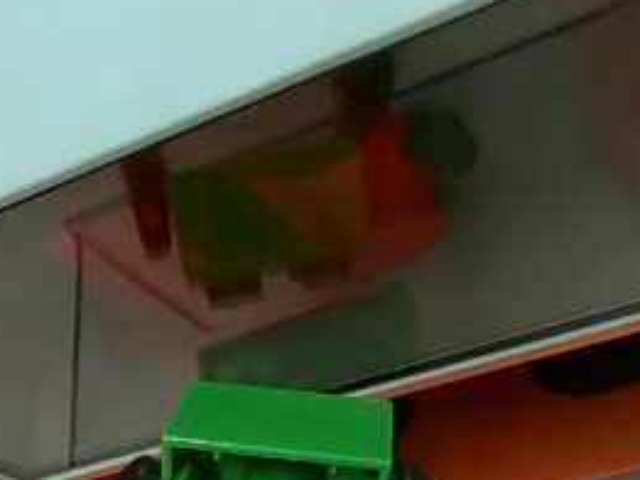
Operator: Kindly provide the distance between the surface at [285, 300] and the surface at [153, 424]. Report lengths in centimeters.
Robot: 4.9
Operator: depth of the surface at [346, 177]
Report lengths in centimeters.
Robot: 12.1
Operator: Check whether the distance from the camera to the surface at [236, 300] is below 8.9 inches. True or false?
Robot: True.
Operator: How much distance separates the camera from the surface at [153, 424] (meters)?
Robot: 0.176
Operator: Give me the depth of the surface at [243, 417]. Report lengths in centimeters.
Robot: 13.5
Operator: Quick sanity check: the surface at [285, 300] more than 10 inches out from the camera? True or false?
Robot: False.
